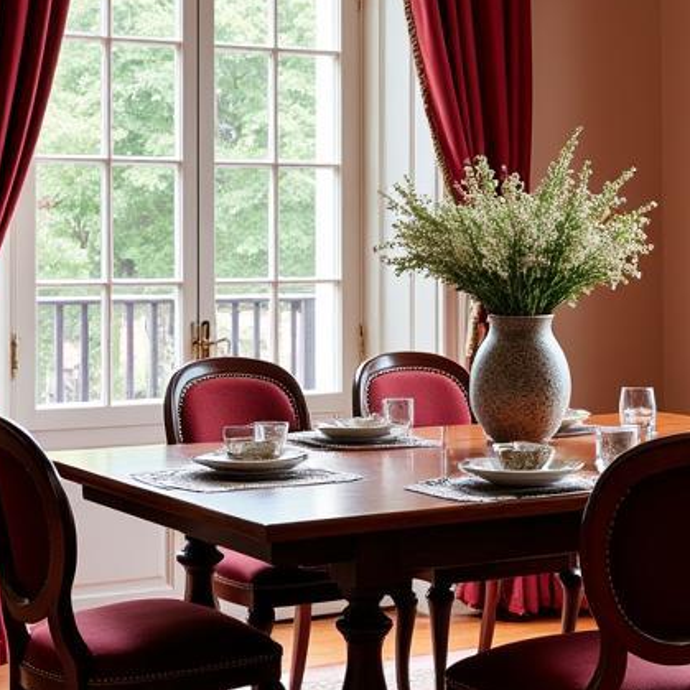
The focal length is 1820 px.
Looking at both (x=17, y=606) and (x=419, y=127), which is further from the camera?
(x=419, y=127)

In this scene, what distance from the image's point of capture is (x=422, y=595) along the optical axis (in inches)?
253

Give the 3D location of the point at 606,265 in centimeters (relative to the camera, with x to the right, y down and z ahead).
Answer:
(60, -18, 411)

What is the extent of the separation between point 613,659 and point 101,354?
2951mm

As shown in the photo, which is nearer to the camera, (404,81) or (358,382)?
(358,382)

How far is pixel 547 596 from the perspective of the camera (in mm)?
6251

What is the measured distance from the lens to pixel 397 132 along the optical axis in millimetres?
6247

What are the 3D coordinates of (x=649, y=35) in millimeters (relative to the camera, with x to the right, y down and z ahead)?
(1120, -1139, 6577)

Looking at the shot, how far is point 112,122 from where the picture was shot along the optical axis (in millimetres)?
5864

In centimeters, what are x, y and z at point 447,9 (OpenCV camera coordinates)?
(34, -114, 608)

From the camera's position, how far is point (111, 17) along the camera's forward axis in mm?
5844

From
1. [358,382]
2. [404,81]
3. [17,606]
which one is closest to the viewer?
[17,606]

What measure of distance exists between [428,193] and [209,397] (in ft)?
5.51

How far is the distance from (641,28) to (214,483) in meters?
3.33

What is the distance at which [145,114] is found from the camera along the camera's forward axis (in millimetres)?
5911

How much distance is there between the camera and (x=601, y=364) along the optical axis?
21.5 feet

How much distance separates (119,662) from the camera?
3.64 metres

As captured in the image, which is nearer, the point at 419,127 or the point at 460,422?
the point at 460,422

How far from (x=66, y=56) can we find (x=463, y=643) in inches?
88.1

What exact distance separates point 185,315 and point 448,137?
1.06 meters

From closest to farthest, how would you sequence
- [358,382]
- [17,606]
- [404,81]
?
1. [17,606]
2. [358,382]
3. [404,81]

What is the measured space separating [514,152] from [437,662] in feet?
6.52

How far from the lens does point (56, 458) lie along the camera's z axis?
422 cm
